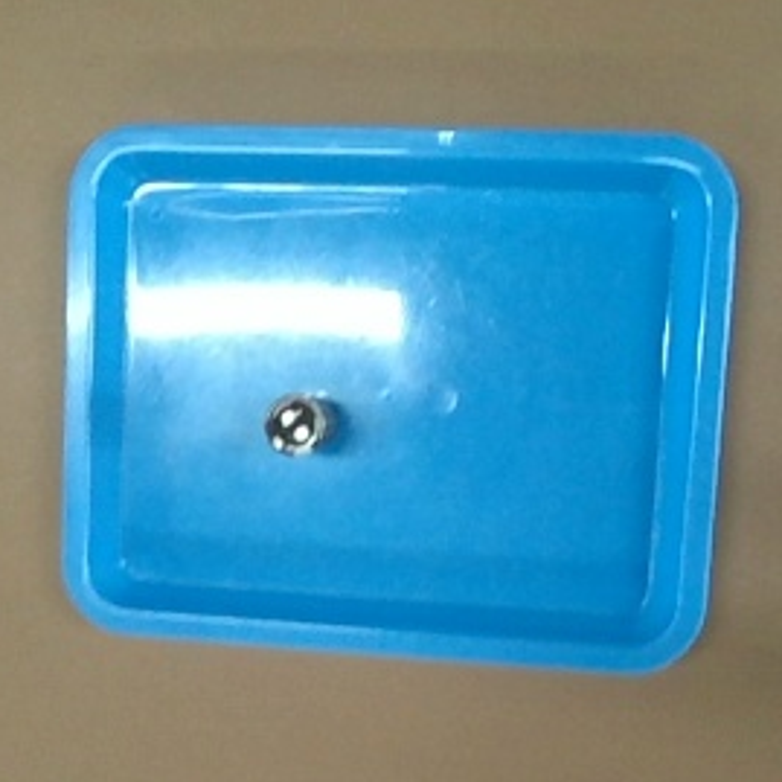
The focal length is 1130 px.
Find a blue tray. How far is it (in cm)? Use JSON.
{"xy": [399, 620], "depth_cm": 59.2}
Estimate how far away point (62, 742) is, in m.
0.642
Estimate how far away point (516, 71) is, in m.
0.573
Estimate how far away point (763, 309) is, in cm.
56.9
